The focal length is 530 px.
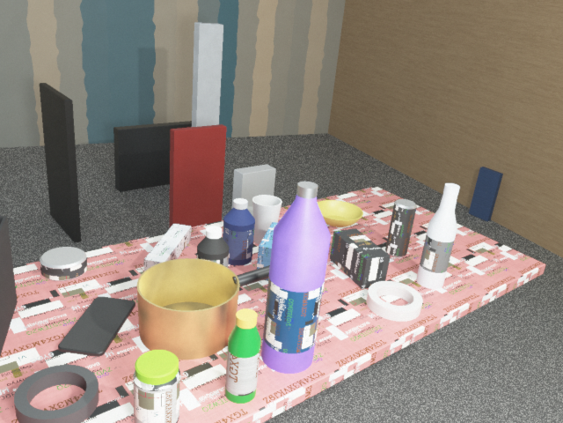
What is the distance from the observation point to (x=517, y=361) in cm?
209.6

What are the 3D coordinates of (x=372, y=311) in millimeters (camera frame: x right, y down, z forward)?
(181, 198, 1046)

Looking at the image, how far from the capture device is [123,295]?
1022mm

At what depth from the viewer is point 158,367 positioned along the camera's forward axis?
0.699 metres

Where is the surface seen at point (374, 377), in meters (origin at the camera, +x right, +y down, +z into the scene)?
(0.342, 0.610, 1.938)

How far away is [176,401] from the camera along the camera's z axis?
0.720 metres

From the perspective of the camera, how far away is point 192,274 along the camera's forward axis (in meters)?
0.993

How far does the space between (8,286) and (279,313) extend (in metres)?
0.462

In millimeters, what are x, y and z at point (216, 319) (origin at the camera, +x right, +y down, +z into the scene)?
(-104, 174, 860)

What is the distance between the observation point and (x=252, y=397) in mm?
796

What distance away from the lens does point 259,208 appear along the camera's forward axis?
48.06 inches

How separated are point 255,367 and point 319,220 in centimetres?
23.3

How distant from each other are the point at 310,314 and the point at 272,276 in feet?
0.276

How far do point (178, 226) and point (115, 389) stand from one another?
19.24 inches

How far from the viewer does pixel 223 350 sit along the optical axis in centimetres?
90.0

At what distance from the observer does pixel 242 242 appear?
114.3 cm
